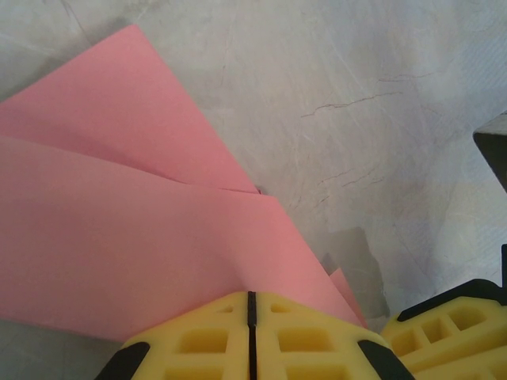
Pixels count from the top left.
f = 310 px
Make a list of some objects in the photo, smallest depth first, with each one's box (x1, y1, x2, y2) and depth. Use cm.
- pink paper: [0, 26, 359, 340], 7.4 cm
- pink paper: [330, 268, 368, 328], 12.1 cm

